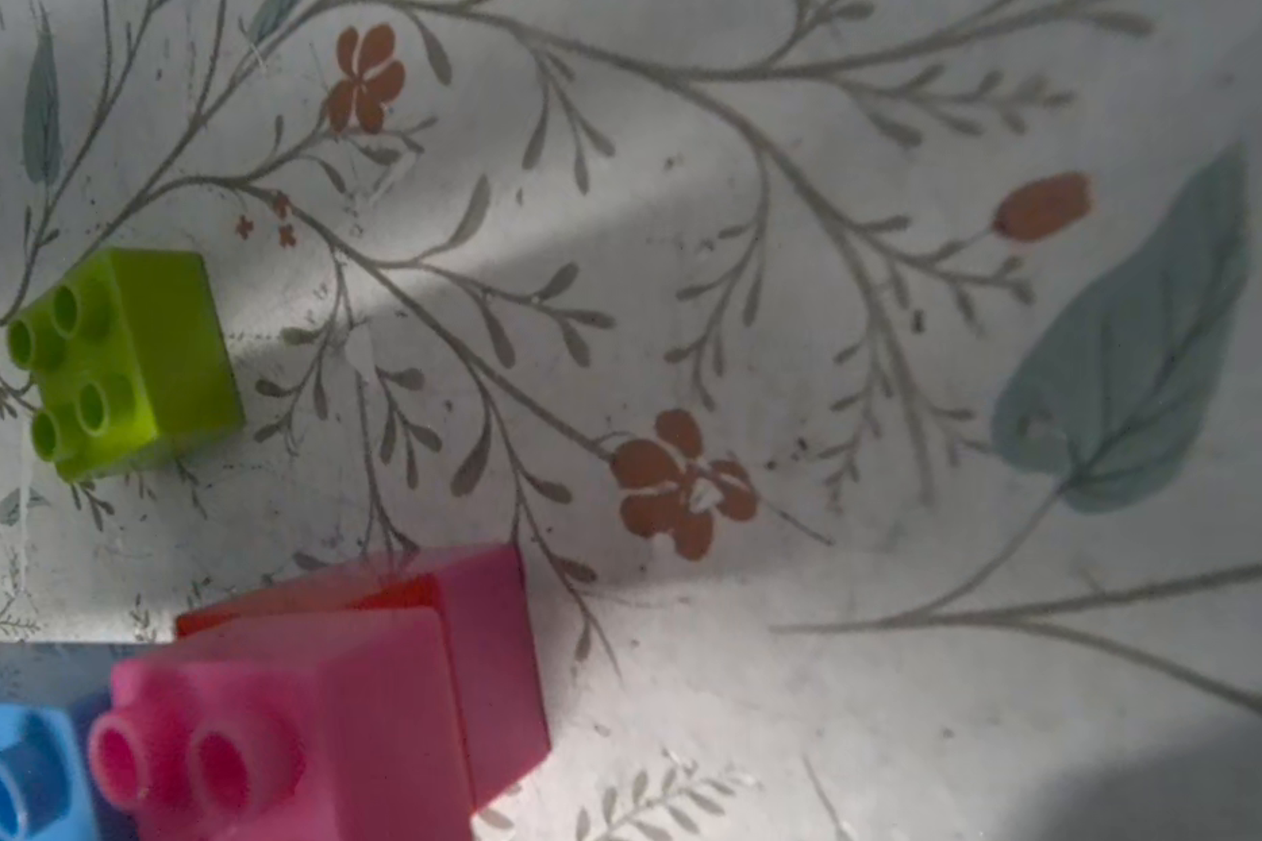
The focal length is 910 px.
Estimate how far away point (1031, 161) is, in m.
0.09
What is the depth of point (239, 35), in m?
0.15
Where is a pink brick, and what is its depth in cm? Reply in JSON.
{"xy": [277, 741], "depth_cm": 8.7}
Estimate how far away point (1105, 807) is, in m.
0.10
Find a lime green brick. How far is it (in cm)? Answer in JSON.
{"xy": [115, 342], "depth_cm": 15.3}
